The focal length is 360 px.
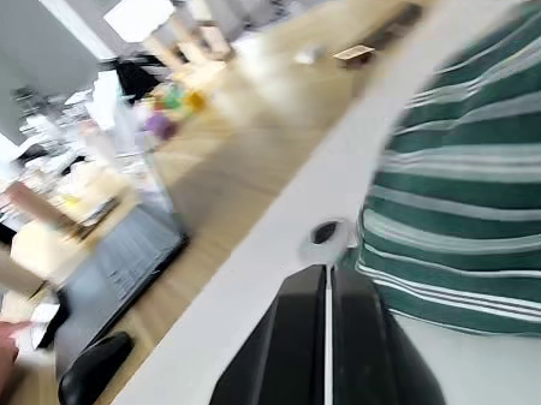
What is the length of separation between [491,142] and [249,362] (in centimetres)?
11.9

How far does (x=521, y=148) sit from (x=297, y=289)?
99 millimetres

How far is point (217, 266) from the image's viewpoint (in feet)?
1.444

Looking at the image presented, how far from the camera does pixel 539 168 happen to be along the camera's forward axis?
0.117 m

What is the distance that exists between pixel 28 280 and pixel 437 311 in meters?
0.898

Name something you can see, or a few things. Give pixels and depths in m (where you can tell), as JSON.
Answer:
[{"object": "laptop", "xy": [122, 267]}, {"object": "mouse", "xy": [93, 370], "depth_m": 0.419}]

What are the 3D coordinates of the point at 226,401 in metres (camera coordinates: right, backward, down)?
(-0.007, -0.057, 0.032)

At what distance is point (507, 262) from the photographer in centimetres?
13.5

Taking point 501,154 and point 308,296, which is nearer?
point 308,296

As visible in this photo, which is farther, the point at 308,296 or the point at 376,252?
the point at 376,252

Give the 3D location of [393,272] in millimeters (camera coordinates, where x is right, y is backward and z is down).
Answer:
(66, -187, 37)

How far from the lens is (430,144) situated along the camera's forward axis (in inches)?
6.18

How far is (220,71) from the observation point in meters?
1.208

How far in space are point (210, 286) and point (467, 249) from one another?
12.23 inches

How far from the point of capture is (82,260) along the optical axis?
0.753 m

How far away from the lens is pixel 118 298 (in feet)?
1.757

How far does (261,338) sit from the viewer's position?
0.220ft

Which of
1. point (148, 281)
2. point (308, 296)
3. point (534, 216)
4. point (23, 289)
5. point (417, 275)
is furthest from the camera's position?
point (23, 289)
